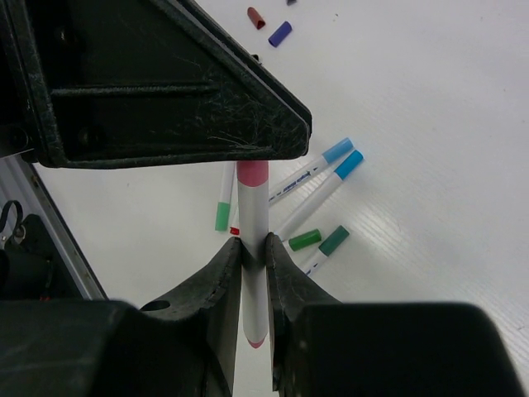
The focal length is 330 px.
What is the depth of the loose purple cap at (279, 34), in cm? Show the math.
True span ≈ 3.2 cm
Endpoints: (270, 44), (290, 24)
Apparent span = √((290 − 270)² + (44 − 24)²) = 28 px
Depth = focal length × true span / apparent span = 330 × 3.2 / 28 = 37.7 cm
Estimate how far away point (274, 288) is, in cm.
8.7
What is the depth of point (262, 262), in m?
0.142
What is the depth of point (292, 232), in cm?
32.3
